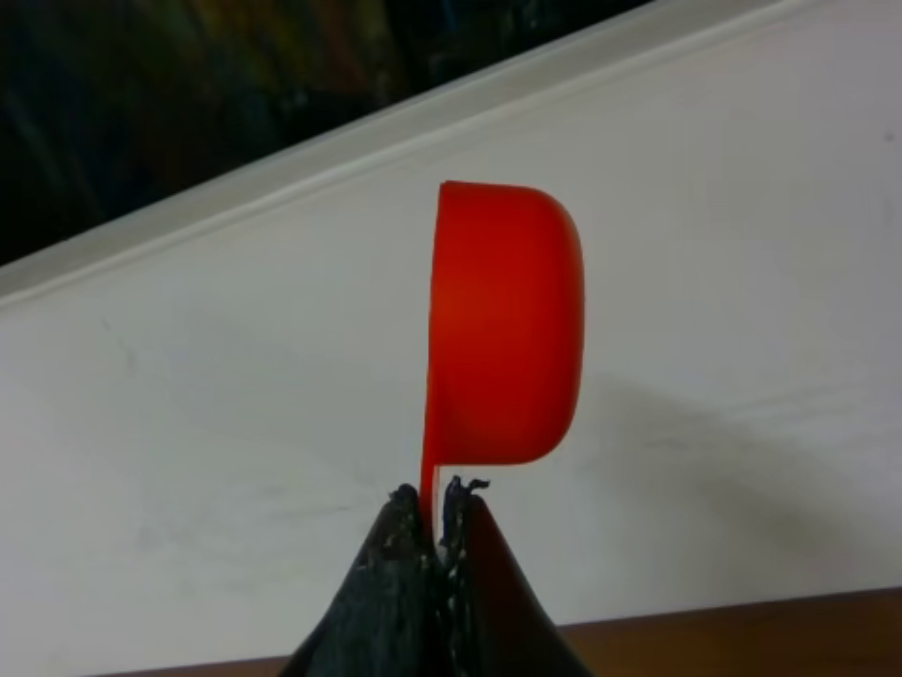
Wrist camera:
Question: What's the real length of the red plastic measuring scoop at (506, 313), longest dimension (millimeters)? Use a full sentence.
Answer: The span of the red plastic measuring scoop at (506, 313) along its longest direction is 47 millimeters.

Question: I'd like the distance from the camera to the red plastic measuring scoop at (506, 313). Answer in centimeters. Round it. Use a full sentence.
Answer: The estimated depth of the red plastic measuring scoop at (506, 313) from the camera is 9 centimeters.

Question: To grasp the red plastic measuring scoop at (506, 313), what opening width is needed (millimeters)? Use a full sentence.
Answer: The red plastic measuring scoop at (506, 313) is roughly 24 millimeters across.

